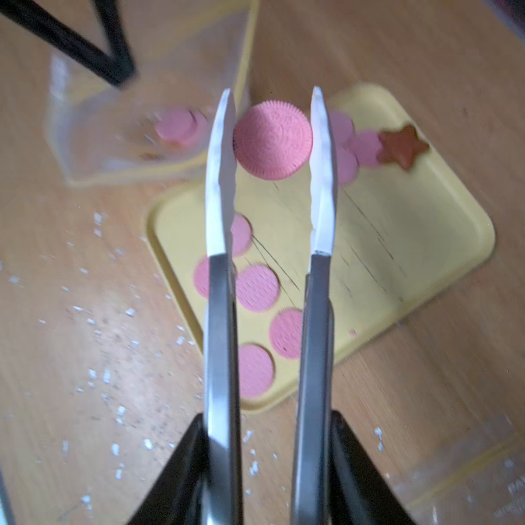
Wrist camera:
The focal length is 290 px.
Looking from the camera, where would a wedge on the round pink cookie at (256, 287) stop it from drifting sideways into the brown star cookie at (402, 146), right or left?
right
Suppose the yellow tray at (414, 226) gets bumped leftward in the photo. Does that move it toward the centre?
yes
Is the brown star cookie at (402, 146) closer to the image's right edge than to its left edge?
yes
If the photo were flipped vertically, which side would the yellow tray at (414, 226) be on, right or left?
right
